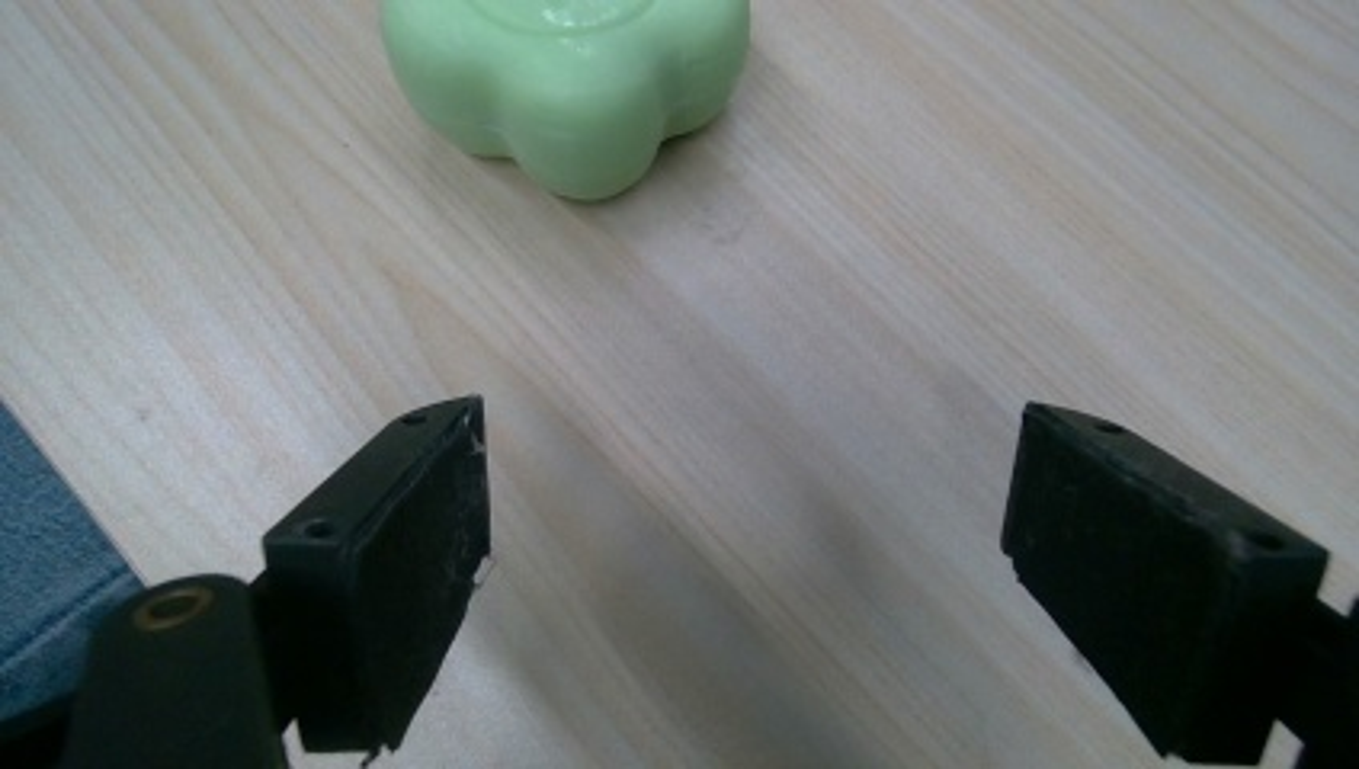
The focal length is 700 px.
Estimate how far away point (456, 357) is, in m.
0.134
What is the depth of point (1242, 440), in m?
0.141
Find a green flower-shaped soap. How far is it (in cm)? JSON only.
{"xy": [559, 84], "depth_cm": 11.2}
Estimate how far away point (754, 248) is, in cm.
14.4
